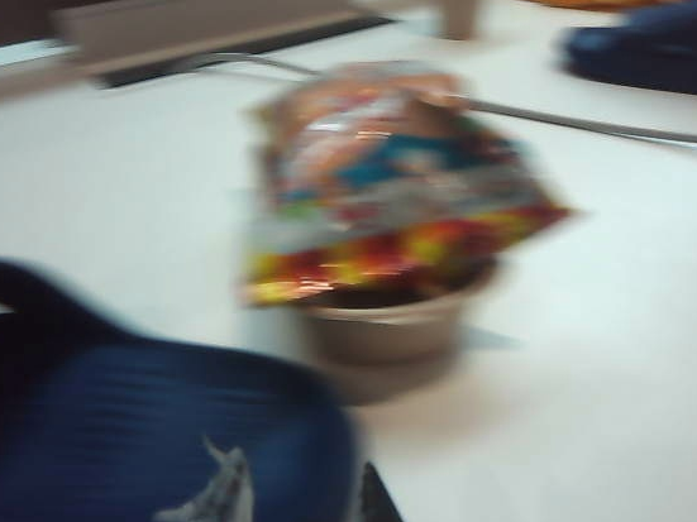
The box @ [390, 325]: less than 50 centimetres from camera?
yes
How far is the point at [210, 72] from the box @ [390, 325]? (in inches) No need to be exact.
17 inches
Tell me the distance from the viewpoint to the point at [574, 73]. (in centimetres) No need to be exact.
57 centimetres
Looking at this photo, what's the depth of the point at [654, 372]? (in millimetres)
266 millimetres
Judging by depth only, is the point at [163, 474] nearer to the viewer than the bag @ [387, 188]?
yes
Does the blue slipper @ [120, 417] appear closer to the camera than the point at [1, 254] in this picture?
yes
